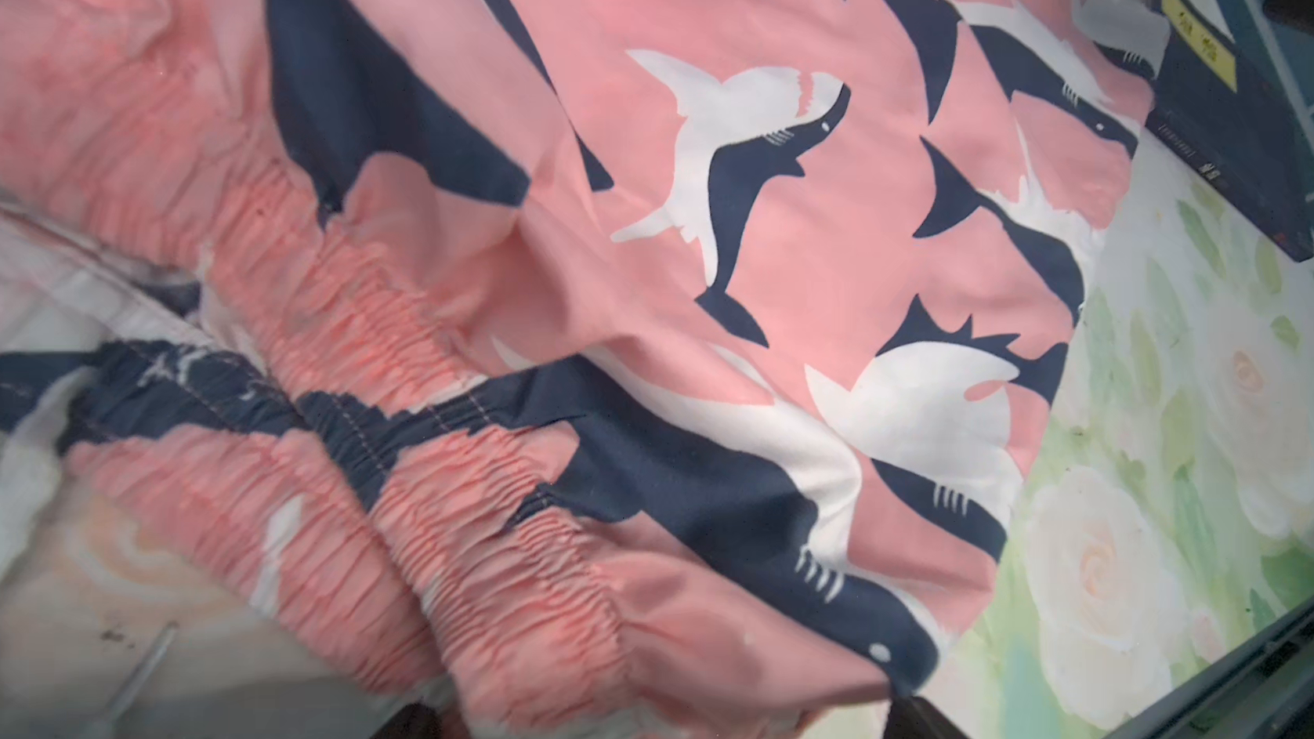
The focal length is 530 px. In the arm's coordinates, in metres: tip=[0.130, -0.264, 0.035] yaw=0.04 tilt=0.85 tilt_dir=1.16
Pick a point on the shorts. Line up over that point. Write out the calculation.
Shorts: pixel (91, 85)
Where the gripper would land: (667, 696)
Gap right in the picture ≈ -0.096 m
Gap up in the picture ≈ 0.088 m
Picture right, in the arm's axes = (cos(yaw), sin(yaw)) = (cos(0.04), sin(0.04)) = (0.999, 0.040)
Picture up, in the arm's axes = (-sin(yaw), cos(yaw)) = (-0.040, 0.999)
Move = gap right × picture right + gap up × picture up = -0.096 × (0.999, 0.040) + 0.088 × (-0.040, 0.999) = (-0.099, 0.084) m
New position = tip + move = (0.130, -0.264) + (-0.099, 0.084) = (0.031, -0.180) m
Distance to move = √((-0.099)² + 0.084²) = 0.130 m
Lined up to begin with (within 0.02 m)? 0.130 ≥ 0.02, so no
